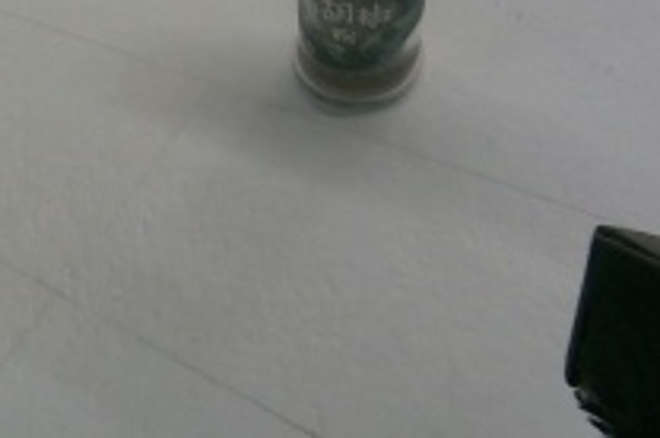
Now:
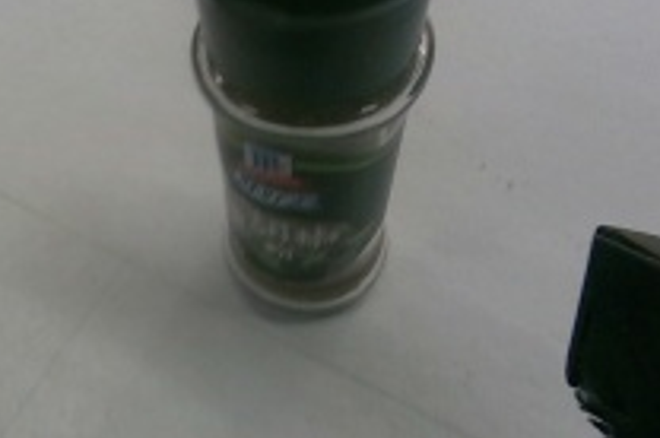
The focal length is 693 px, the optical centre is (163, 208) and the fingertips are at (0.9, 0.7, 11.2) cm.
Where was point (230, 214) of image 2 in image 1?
[302, 15]
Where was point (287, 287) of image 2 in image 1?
[346, 80]
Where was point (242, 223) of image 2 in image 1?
[315, 16]
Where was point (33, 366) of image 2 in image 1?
[143, 158]
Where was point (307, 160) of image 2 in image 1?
out of view
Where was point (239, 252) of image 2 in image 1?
[308, 54]
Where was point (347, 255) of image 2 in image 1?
[396, 39]
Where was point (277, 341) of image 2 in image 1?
[338, 128]
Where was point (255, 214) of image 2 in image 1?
[327, 0]
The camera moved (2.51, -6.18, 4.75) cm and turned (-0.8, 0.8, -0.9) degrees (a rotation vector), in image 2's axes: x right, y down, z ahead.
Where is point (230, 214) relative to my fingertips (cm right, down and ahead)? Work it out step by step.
Same point in image 1: (302, 15)
Lens distortion: small
Without the rotation = (302, 15) rotated by (0.8, -0.8, 0.9) degrees = (296, 7)
Parallax in y = 7 - 214 = -207 px
Pixels from centre = 7 - 208 = -201 px
Depth = (focal length * move down - pixels from centre * move ahead) / parallax = (693 * (-6.18) - (-201) * 4.75) / (-207) = (-4282.74 - (-954.75)) / (-207) = -3327.99 / (-207) = 16.1 cm
Right of the camera = (x - centre x) * depth / focal length = (230 - 163) * 16.1 / 693 = 1.6 cm
Down from the camera = (y - centre y) * depth / focal length = (214 - 208) * 16.1 / 693 = 0.1 cm
Offset = (right, down, depth) - fingertips = (1.6, 0.1, 16.1) - (0.9, 0.7, 11.2) = (0.7, -0.6, 4.9) cm
Is that point where the fingertips would close? no
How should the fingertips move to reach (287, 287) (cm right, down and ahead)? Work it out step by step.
Same point in image 1: (346, 80)
Lens distortion: small
Without the rotation = (346, 80) rotated by (0.8, -0.8, 0.9) degrees = (338, 73)
Parallax in y = 73 - 287 = -214 px
Pixels from centre = 73 - 208 = -135 px
Depth = (focal length * move down - pixels from centre * move ahead) / parallax = (693 * (-6.18) - (-135) * 4.75) / (-214) = (-4282.74 - (-641.25)) / (-214) = -3641.49 / (-214) = 17.0 cm
Right of the camera = (x - centre x) * depth / focal length = (287 - 163) * 17.0 / 693 = 3.0 cm
Down from the camera = (y - centre y) * depth / focal length = (287 - 208) * 17.0 / 693 = 1.9 cm
Offset = (right, down, depth) - fingertips = (3.0, 1.9, 17.0) - (0.9, 0.7, 11.2) = (2.1, 1.2, 5.8) cm
Is that point where the fingertips would close? no
